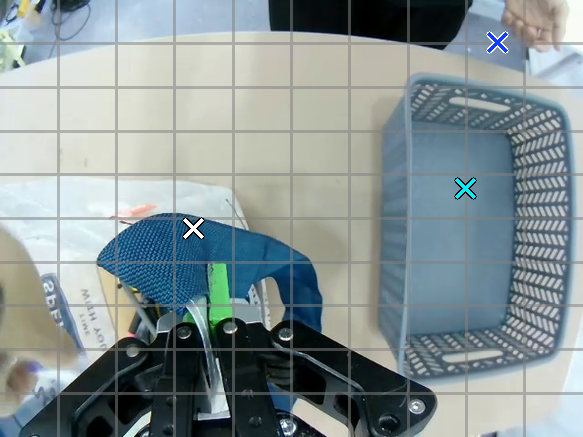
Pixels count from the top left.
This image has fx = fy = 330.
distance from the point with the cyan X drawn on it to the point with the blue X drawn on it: 99.0 centimeters
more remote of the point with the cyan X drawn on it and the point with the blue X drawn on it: the point with the blue X drawn on it
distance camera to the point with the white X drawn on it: 14.2 centimeters
